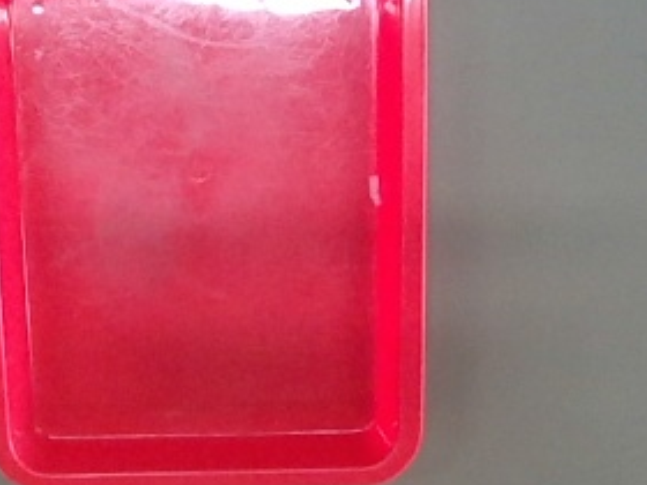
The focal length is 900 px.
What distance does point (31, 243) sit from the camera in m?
0.537

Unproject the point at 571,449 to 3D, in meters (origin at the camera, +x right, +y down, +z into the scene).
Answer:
(0.158, 0.132, 0.598)

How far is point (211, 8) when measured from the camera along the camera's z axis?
0.520 meters

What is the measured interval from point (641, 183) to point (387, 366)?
19.2 centimetres

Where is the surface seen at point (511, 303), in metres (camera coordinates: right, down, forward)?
(0.116, 0.038, 0.575)

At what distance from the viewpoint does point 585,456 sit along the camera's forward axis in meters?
0.600

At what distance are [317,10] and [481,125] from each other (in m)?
0.121

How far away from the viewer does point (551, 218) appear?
56.7cm

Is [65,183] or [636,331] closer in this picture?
[65,183]

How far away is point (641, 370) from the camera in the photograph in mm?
592

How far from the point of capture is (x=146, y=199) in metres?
0.539

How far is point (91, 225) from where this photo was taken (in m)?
0.538

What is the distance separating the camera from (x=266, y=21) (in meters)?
0.526

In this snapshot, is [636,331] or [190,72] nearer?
[190,72]

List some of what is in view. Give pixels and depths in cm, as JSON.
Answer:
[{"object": "red tray", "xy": [195, 229], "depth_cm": 54.5}]

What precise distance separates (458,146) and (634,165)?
0.357 feet

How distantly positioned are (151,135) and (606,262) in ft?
0.959
